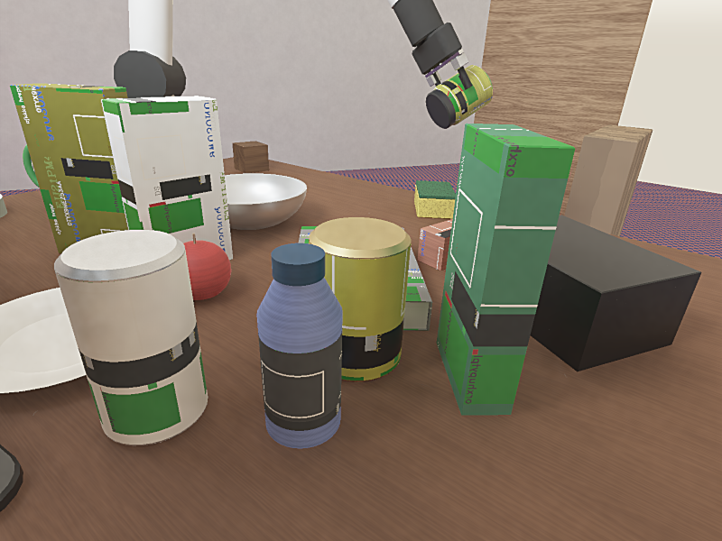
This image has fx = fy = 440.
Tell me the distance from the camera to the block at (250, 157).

90.5 centimetres

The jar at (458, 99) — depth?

72.8 centimetres

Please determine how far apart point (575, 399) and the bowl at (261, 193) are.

54.1 centimetres

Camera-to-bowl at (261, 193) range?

70.1 centimetres

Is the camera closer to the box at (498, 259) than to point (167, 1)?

yes

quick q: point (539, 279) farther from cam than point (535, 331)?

no

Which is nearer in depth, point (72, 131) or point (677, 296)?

point (677, 296)

